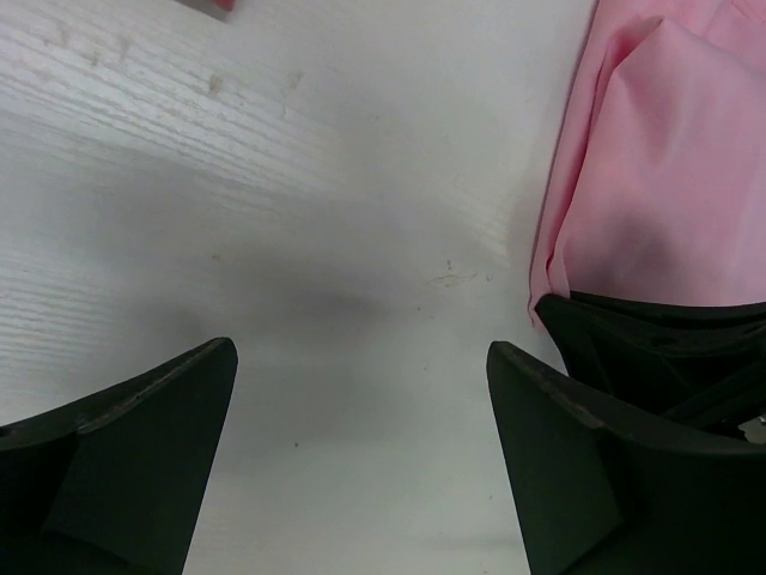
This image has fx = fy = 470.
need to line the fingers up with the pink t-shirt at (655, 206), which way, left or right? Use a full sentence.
Measured against the claw, the pink t-shirt at (655, 206) lies right.
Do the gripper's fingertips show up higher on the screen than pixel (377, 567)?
Yes.
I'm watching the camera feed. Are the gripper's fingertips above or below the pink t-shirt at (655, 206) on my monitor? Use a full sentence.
In the photo, the gripper's fingertips are below the pink t-shirt at (655, 206).
